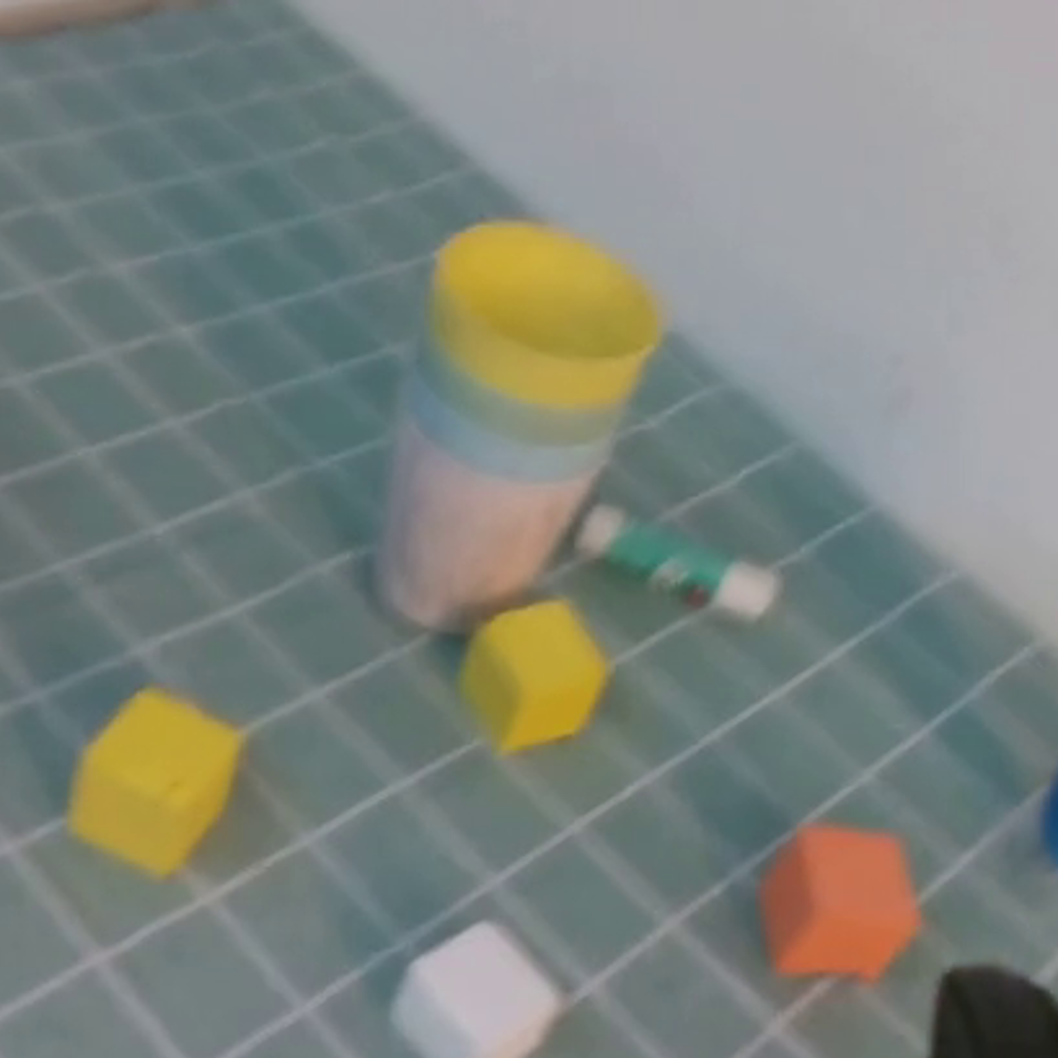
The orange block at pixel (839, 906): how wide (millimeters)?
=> Looks like 51 millimeters.
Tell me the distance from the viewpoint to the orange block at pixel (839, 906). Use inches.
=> Estimated at 19.7 inches.
